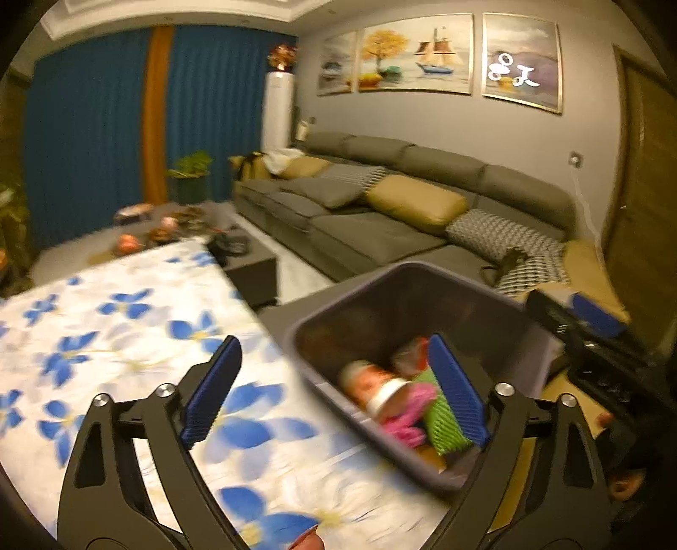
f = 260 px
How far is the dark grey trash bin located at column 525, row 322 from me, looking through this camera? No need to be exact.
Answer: 24 centimetres
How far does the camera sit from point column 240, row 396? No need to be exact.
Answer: 21 centimetres
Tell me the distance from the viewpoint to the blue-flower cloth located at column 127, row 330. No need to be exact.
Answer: 25 centimetres
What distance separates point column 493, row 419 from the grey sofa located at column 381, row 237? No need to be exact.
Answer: 125 centimetres
